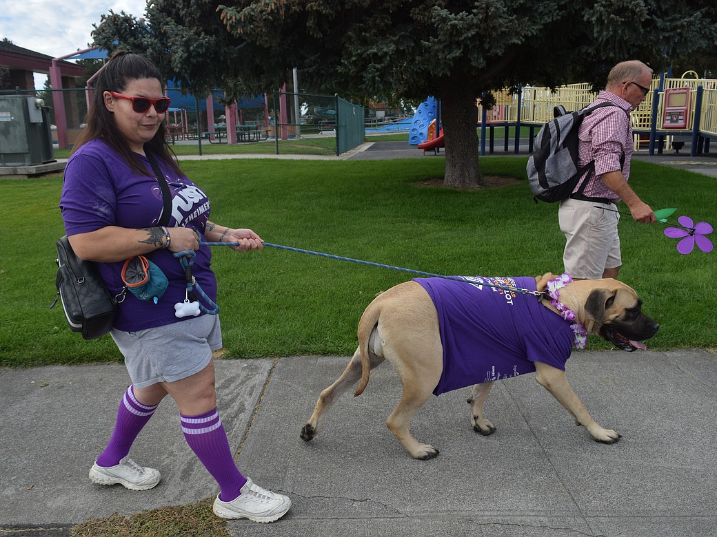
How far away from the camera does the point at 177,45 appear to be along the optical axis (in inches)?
378

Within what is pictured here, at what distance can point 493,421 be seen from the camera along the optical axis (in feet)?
11.9

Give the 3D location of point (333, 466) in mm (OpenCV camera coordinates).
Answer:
(-135, 1062, 3148)

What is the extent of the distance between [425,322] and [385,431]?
0.89 meters

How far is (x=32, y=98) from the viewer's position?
15.0 m

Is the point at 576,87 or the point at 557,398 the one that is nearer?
the point at 557,398

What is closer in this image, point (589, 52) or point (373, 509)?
point (373, 509)

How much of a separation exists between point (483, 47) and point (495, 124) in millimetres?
12206

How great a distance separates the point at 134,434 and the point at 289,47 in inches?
329

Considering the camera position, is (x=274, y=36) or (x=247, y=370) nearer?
(x=247, y=370)

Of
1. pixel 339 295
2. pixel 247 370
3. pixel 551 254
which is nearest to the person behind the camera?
pixel 247 370

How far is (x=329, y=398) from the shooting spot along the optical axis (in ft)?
10.9

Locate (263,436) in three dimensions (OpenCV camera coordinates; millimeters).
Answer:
(-559, 986, 3423)

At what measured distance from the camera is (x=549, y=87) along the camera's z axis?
40.4 ft

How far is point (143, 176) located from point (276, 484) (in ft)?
5.45

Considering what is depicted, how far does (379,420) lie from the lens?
3.63 meters

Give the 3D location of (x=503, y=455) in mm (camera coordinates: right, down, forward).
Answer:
(794, 1026, 3244)

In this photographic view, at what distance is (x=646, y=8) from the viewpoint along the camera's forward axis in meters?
8.19

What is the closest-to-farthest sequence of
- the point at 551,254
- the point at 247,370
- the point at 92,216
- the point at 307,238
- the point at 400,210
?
the point at 92,216, the point at 247,370, the point at 551,254, the point at 307,238, the point at 400,210

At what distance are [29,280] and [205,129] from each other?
2347 cm

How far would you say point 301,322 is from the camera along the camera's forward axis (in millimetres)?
5117

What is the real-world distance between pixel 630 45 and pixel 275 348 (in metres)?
7.56

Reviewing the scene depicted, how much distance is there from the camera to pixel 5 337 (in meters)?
4.86
